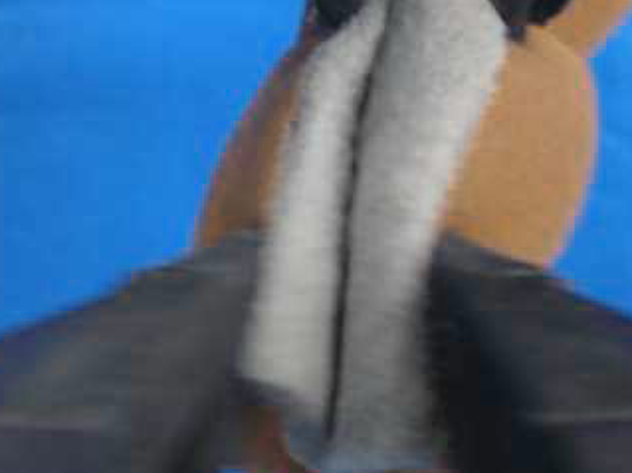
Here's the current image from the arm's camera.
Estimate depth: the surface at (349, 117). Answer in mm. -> roughly 143 mm
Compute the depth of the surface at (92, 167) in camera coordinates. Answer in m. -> roughly 0.302 m
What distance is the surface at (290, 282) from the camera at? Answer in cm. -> roughly 13.7 cm
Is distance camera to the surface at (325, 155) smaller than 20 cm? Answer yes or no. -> yes
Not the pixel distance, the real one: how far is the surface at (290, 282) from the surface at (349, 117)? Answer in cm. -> roughly 2.1 cm
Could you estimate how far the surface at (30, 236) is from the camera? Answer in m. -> roughly 0.300 m
